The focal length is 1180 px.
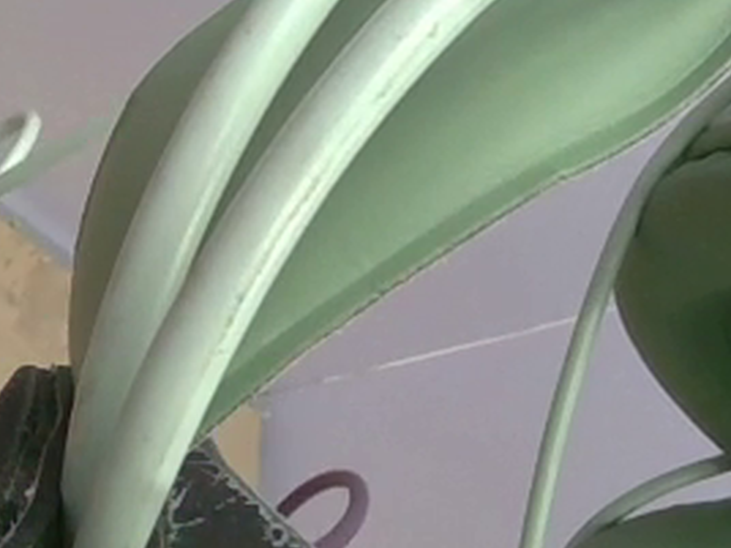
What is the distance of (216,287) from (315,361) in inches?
40.40

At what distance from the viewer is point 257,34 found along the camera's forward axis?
9.7 cm

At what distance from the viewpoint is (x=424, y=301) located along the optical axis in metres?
1.031

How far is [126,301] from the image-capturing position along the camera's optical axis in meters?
0.096

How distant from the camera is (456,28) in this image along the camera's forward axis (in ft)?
0.314

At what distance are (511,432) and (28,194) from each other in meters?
0.453

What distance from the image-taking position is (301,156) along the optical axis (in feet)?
0.303

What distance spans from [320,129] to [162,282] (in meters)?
0.018

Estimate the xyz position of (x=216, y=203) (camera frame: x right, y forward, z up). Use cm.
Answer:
(-1.3, 9.7, 0.6)

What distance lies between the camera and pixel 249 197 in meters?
0.093

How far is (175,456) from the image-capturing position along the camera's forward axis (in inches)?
3.71

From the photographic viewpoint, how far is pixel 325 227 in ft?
0.340

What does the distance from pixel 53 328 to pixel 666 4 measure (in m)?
0.796

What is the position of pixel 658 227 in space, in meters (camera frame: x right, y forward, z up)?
(0.050, 0.216, 0.009)

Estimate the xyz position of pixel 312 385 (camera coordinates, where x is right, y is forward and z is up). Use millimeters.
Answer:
(-56, 1143, -106)

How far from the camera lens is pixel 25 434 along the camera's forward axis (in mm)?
115
